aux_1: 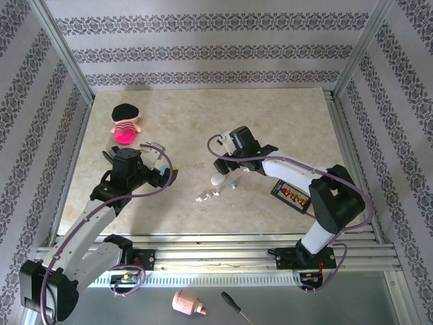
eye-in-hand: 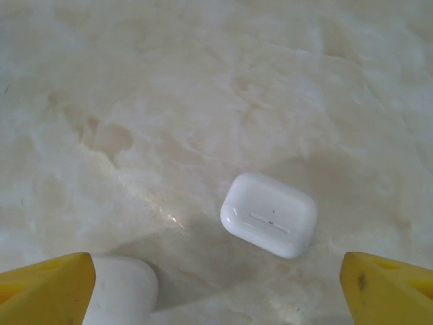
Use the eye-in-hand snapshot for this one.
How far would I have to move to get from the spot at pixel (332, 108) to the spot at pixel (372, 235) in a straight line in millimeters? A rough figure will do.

Roughly 97 mm in a straight line.

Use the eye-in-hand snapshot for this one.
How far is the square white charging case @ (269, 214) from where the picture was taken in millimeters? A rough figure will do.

Somewhere near 164 mm.

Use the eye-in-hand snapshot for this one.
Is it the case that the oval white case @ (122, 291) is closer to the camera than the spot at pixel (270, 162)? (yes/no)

yes

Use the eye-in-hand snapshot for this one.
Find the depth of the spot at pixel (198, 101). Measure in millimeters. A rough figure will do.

The spot at pixel (198, 101) sits about 202 mm away.

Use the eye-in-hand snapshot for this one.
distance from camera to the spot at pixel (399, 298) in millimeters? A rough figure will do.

Its depth is about 65 mm.

